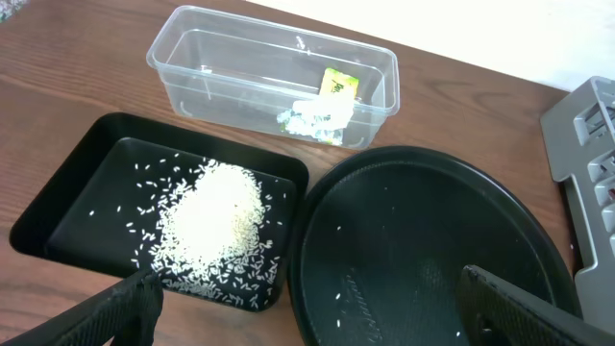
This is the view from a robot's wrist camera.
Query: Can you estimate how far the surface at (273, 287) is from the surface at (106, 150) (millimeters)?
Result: ~274 mm
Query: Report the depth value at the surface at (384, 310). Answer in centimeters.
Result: ~35.4 cm
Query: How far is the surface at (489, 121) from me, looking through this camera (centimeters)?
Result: ~55.7 cm
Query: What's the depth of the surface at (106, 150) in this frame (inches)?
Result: ~15.6 in
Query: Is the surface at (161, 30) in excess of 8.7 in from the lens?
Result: yes
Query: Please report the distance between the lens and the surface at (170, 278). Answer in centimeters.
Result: ~33.5 cm
